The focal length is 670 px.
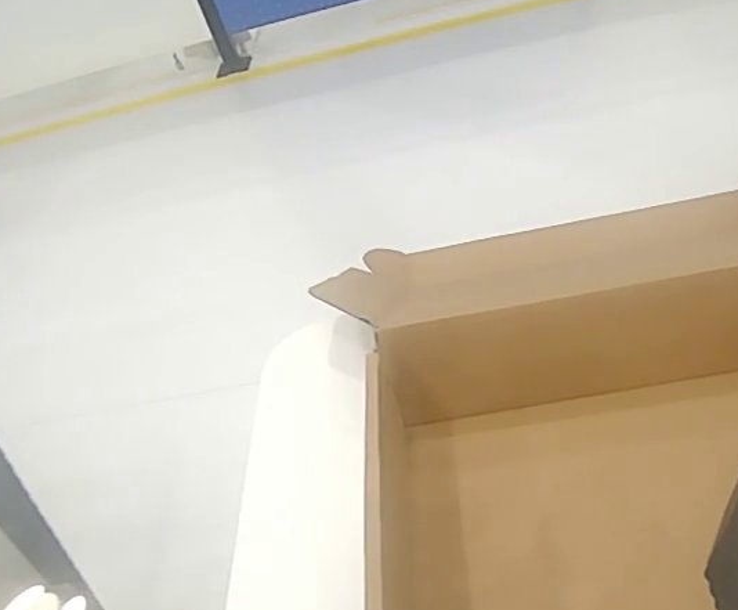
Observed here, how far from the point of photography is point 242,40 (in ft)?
10.538

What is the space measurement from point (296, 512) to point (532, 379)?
0.162 metres

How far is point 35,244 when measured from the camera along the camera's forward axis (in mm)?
2397

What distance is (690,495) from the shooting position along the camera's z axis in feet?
1.066

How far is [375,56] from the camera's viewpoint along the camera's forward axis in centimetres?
281.3

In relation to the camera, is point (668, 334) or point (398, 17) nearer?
point (668, 334)

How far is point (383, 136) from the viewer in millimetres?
2311

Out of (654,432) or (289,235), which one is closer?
(654,432)

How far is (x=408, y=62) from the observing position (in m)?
2.678

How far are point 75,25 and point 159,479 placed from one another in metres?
2.364

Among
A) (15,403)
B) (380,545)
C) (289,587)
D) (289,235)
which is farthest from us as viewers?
(289,235)

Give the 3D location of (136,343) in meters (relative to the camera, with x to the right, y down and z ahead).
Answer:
(-0.624, 0.106, 1.830)

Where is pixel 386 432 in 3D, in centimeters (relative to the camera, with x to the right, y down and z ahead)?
(0.9, 6.8, 35.4)

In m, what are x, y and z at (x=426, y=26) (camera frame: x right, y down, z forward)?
(0.238, -1.112, 2.902)

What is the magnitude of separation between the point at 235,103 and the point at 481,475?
2.674 metres

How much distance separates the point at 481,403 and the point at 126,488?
4.132ft

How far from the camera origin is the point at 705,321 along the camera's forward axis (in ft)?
1.210

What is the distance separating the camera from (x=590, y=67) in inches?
90.30

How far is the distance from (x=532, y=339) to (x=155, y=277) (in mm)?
1810

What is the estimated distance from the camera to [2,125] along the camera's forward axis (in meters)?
3.351

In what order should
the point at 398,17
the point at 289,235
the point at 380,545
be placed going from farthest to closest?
1. the point at 398,17
2. the point at 289,235
3. the point at 380,545

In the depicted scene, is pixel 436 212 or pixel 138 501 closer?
pixel 138 501

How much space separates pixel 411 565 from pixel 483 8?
292.0cm
